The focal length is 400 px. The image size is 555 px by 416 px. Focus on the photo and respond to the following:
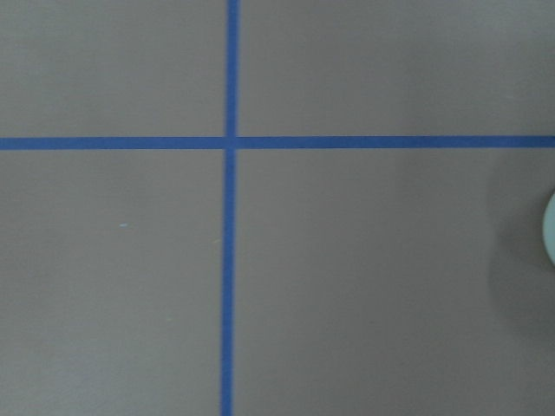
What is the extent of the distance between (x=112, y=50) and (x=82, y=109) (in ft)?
0.178

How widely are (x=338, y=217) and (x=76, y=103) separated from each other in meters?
0.235

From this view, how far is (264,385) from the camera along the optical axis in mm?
335

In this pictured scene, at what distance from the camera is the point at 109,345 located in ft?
1.095

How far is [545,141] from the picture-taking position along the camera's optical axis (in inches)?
13.06

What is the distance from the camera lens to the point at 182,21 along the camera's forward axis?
0.330 m

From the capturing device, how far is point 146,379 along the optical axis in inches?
13.16

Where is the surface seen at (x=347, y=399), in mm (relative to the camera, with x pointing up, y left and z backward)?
(-158, -58, -335)

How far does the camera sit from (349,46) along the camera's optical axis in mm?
330

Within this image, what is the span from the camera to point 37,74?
1.083ft

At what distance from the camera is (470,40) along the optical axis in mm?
331

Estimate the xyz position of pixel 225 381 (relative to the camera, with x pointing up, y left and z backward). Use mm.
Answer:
(-143, 43, -335)

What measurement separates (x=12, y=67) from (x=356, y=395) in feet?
1.293

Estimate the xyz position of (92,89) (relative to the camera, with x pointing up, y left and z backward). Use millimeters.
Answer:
(99, 152, -330)

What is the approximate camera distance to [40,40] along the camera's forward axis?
330 mm

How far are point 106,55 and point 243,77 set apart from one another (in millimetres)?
114

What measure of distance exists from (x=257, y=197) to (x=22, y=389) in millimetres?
254

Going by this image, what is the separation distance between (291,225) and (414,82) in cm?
15.5
